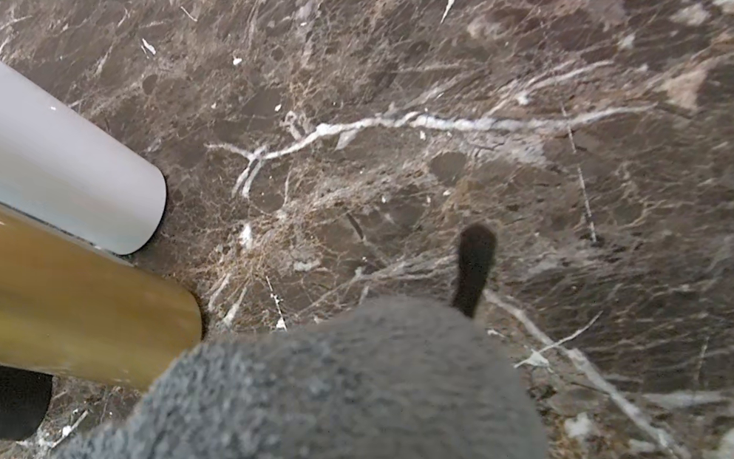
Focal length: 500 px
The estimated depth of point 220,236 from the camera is 29.7 cm.
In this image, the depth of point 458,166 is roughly 25.6 cm.
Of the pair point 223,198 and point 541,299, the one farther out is point 223,198.
